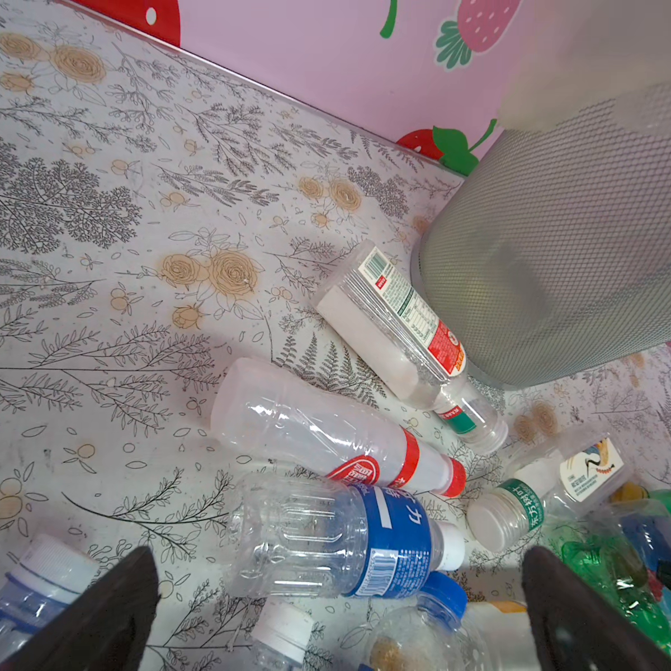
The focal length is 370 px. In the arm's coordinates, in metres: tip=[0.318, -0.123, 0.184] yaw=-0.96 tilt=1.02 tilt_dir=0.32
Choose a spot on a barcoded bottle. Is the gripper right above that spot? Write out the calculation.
Barcoded bottle: pixel (319, 537)
Going straight down, the gripper lands at: (226, 570)
Error right in the picture ≈ 0.043 m
Error up in the picture ≈ 0.015 m
Picture right, in the arm's axes = (cos(yaw), sin(yaw)) = (cos(-0.96), sin(-0.96)) = (0.574, -0.819)
Picture up, in the arm's axes = (-sin(yaw), cos(yaw)) = (0.819, 0.574)
Move = error right × picture right + error up × picture up = 0.043 × (0.574, -0.819) + 0.015 × (0.819, 0.574) = (0.037, -0.027) m
Target = tip + move = (0.318, -0.123) + (0.037, -0.027) = (0.355, -0.150) m
Distance to move = √(0.037² + (-0.027)²) = 0.046 m
Lined up (within 0.02 m)? 0.046 ≥ 0.02, so no
